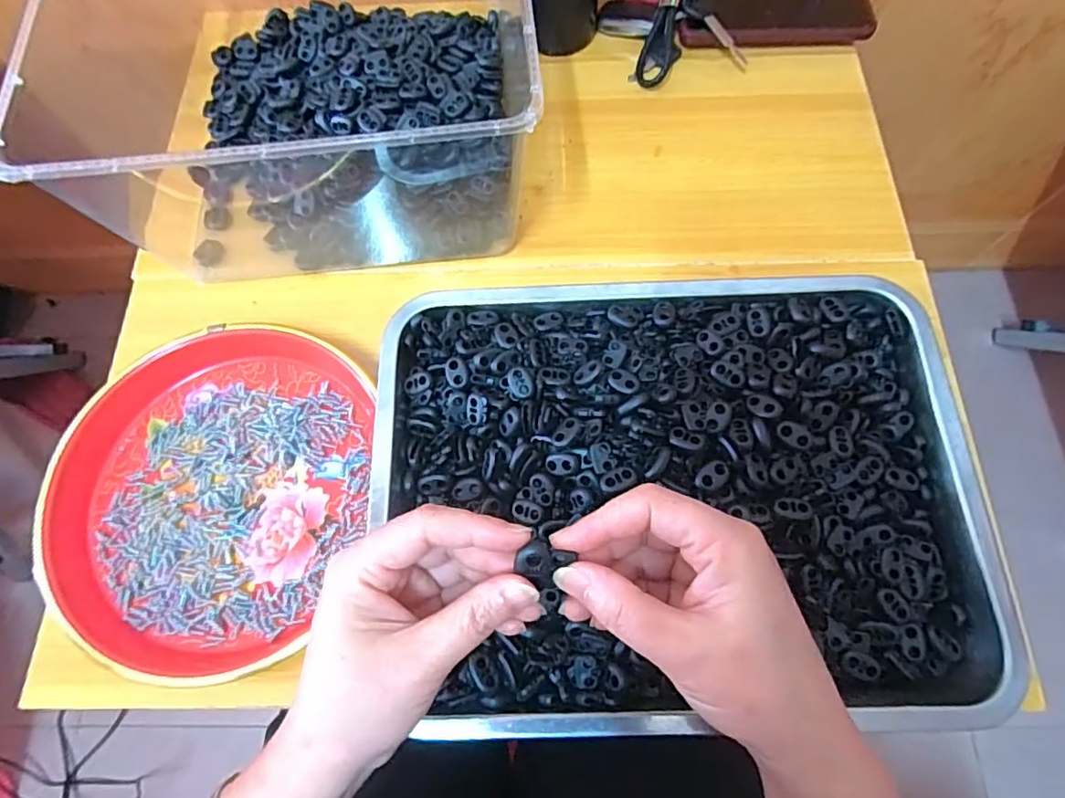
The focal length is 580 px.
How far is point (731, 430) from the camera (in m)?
0.324
